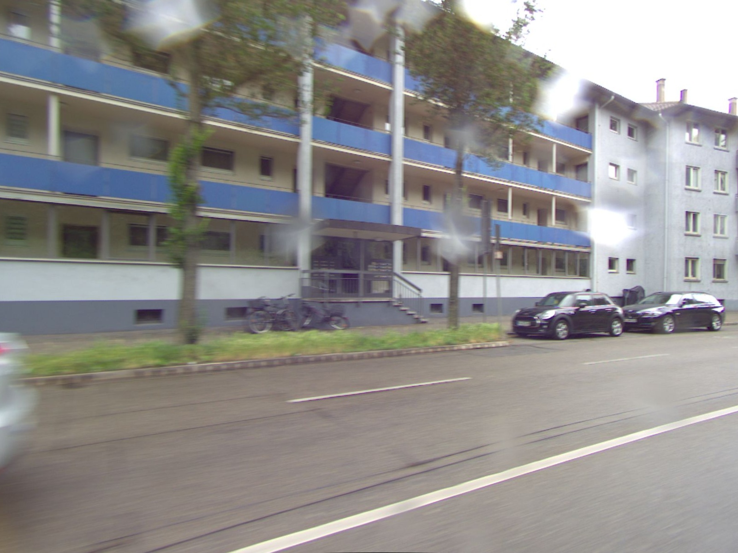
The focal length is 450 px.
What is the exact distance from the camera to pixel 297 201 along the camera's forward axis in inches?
603

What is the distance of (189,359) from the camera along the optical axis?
8449 mm

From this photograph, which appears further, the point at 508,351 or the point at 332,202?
the point at 332,202

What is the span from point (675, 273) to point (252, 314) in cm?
2609

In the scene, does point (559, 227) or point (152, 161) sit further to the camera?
point (559, 227)

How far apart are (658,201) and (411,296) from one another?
19.3 meters

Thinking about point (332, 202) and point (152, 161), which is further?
point (332, 202)

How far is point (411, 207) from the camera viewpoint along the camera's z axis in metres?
18.1

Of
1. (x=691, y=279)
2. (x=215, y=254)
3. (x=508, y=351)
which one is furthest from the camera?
(x=691, y=279)

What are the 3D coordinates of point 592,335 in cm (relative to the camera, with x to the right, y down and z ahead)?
(688, 173, 1375)

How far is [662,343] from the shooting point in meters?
11.3

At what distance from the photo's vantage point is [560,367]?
8045mm

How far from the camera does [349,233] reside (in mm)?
16156

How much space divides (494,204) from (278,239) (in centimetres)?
1169

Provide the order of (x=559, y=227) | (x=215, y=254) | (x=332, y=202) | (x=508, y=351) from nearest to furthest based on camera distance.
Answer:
1. (x=508, y=351)
2. (x=215, y=254)
3. (x=332, y=202)
4. (x=559, y=227)

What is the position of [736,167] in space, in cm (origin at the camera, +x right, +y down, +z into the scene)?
(2452, -699, 2959)

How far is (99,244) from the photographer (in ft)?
40.9

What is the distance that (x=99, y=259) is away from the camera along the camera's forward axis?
1223cm

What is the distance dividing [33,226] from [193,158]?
21.7 feet

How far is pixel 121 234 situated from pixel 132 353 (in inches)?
264

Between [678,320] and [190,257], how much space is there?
16.0m

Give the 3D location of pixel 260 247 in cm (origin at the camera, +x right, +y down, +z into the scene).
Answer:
(-384, -98, 1625)

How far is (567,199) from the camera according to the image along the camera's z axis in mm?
25377
